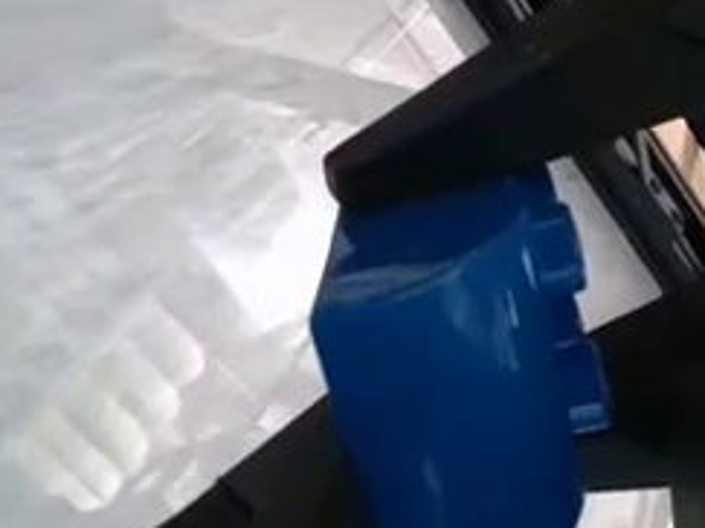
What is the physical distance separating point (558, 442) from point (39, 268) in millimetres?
158

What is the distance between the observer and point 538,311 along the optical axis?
9.5 cm

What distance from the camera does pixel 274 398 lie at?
0.26 metres

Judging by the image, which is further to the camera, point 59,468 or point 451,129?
point 59,468

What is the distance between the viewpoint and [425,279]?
8.9 cm

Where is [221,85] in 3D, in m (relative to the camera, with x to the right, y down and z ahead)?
(-0.039, -0.055, 0.293)

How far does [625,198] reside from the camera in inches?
18.41

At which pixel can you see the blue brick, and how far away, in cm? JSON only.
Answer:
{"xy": [459, 401], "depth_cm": 9.0}

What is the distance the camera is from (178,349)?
241 millimetres

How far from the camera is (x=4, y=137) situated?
22.9 cm

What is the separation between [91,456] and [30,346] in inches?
1.09

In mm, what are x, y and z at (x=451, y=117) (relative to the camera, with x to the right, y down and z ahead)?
(12, -17, 111)

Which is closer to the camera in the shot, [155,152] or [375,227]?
[375,227]

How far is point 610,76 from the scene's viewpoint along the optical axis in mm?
105

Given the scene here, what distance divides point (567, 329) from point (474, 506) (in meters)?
0.02

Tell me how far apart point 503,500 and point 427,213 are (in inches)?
1.38

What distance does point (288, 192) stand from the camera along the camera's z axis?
29.6 cm

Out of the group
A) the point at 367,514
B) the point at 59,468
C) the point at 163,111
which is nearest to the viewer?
the point at 367,514
